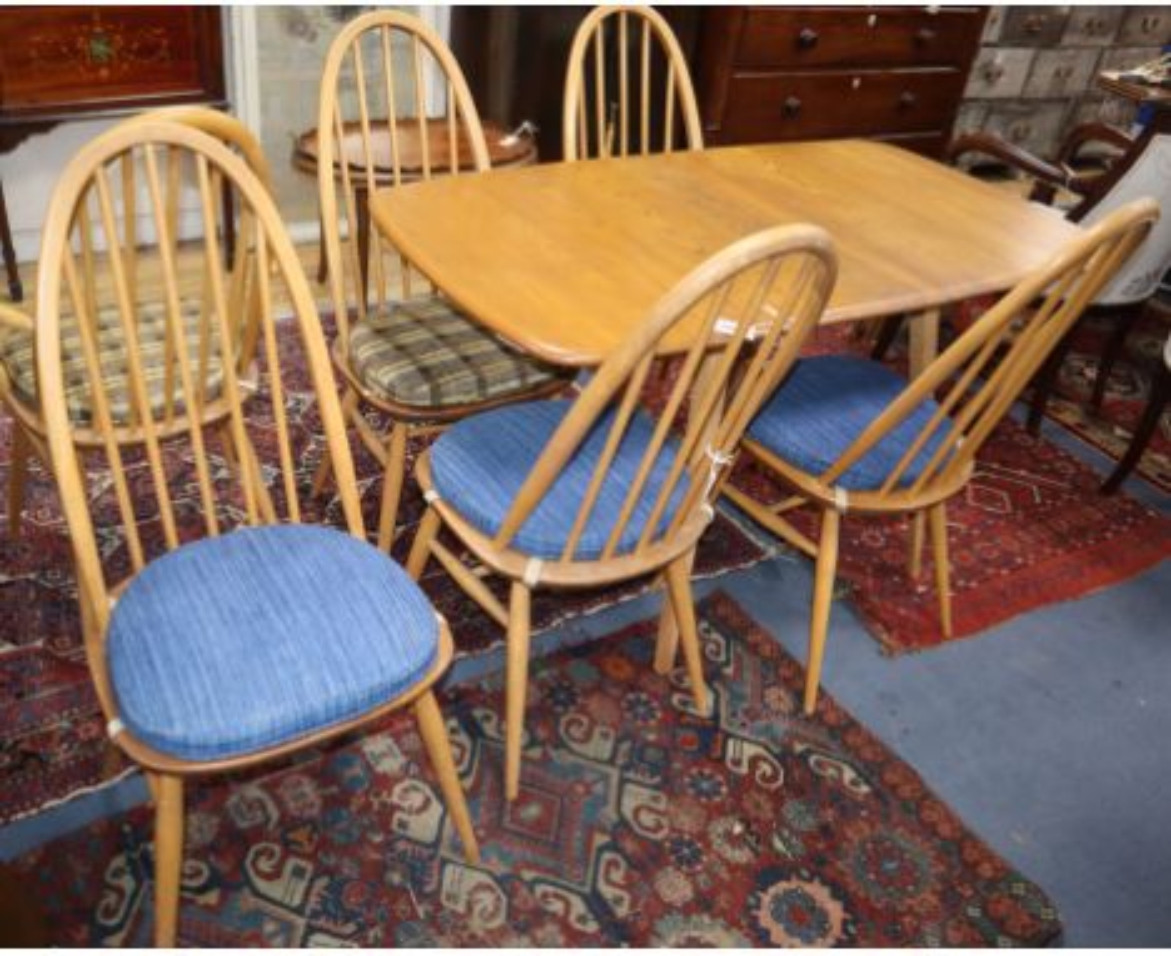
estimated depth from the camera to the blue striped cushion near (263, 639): 1.82 m
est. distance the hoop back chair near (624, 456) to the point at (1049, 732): 0.93 m
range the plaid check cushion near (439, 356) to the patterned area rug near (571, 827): 0.81 m
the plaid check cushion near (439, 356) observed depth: 2.42 m
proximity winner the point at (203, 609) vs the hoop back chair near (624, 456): The point at (203, 609)
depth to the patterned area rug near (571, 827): 2.21 m
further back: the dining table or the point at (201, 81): The point at (201, 81)
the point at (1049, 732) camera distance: 2.47 m
